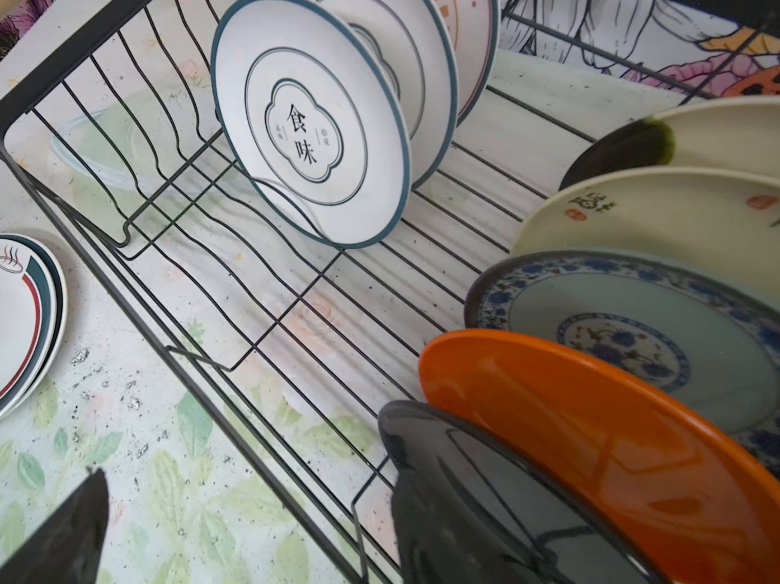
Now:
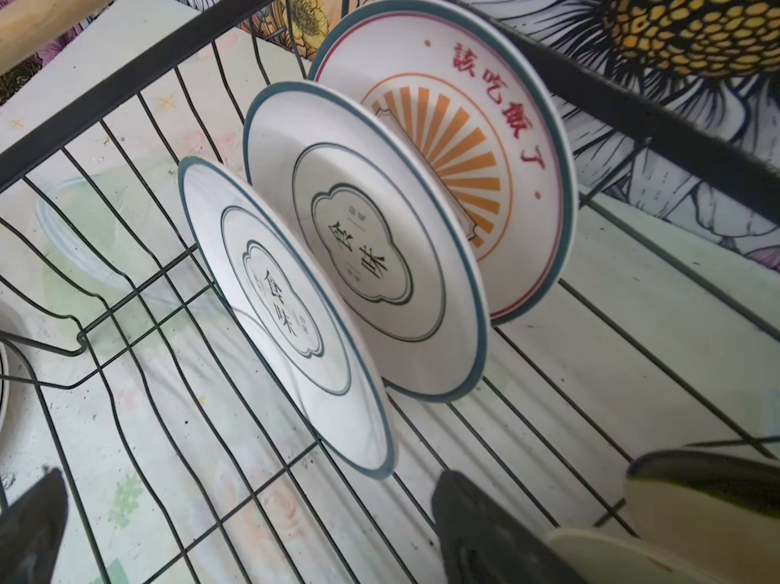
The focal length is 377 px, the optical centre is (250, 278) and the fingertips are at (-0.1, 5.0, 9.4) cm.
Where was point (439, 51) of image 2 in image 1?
out of view
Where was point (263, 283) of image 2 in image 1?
[285, 125]
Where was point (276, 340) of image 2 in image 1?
[293, 188]
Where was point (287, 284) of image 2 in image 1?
[312, 103]
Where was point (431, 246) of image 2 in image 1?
[413, 47]
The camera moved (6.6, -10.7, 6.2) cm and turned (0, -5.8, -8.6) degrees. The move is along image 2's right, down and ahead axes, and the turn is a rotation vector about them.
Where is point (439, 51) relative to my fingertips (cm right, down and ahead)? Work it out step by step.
In image 1: out of view, so can't triangulate
Depth ≈ 16.8 cm
Right of the camera ≈ 8.4 cm
Down from the camera ≈ -9.6 cm
From the fingertips = (right, down, depth) − fingertips = (8.4, -9.6, 16.8) − (-0.1, 5.0, 9.4) = (8.5, -14.6, 7.4) cm
Would the fingertips close on that exact spot? no
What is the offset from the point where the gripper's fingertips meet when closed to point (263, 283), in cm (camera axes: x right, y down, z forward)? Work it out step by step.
In image 1: (285, 125)
Lens distortion: small, but non-square pixels can throw off triangulation
Depth ≈ 22.0 cm
Right of the camera = (x − centre x) × depth ÷ focal length = (263 − 250) × 22.0 ÷ 377 = 0.8 cm
Down from the camera = (y − centre y) × depth ÷ focal length = (283 − 278) × 22.0 ÷ 377 = 0.3 cm
From the fingertips = (right, down, depth) − fingertips = (0.8, 0.3, 22.0) − (-0.1, 5.0, 9.4) = (0.9, -4.7, 12.6) cm
Would the fingertips close on that exact spot? no
